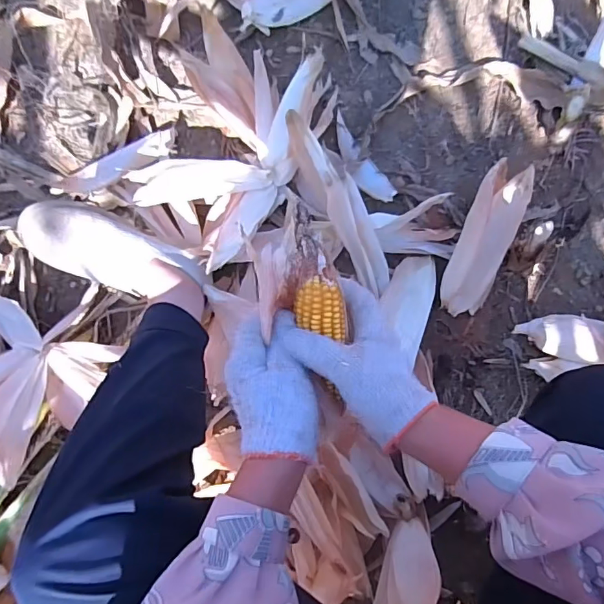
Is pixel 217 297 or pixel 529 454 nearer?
pixel 529 454

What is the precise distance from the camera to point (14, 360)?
27.83 inches

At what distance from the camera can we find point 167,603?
1.030ft

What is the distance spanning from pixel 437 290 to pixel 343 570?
0.431 meters

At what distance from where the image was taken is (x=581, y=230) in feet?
2.300

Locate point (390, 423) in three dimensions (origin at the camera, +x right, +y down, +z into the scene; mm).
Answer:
(69, 94, 353)

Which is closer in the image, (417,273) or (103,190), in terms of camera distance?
(417,273)

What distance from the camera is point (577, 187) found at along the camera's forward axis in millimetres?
712

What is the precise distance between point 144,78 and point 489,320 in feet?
2.243

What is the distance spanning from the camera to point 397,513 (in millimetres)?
650

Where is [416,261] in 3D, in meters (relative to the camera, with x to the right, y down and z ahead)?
(0.179, -0.061, 0.722)

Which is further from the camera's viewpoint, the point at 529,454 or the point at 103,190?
the point at 103,190

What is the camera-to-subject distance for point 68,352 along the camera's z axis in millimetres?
734

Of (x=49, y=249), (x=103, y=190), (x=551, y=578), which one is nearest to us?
(x=551, y=578)

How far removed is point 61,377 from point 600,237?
33.06 inches

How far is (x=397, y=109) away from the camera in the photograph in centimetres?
79.3

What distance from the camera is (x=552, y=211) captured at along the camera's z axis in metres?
0.699

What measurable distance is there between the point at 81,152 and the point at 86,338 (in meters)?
0.338

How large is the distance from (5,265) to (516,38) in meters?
0.918

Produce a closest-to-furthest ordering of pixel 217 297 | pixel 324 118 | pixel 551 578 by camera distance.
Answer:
pixel 551 578 < pixel 217 297 < pixel 324 118

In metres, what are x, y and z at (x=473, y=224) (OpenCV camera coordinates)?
(0.253, -0.112, 0.682)

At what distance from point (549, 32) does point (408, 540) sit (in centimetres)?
81.4

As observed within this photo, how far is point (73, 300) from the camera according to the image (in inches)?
34.73
